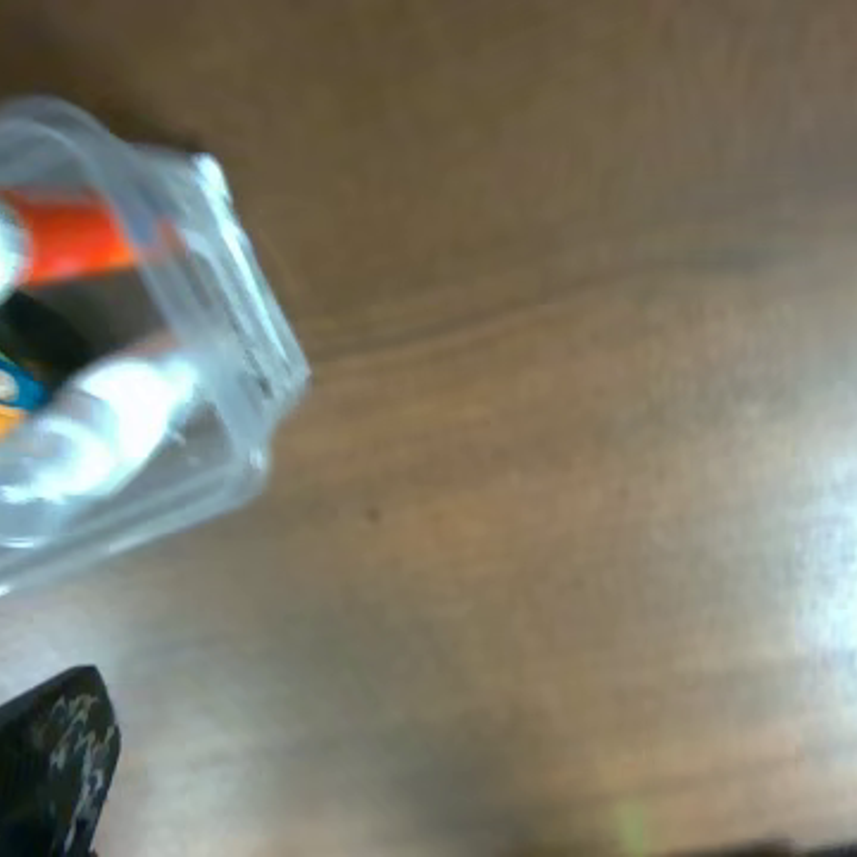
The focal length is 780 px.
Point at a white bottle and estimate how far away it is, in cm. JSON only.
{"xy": [86, 443], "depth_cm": 24.5}
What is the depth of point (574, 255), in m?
0.32
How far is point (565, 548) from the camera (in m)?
0.36
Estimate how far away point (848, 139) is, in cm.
29.3
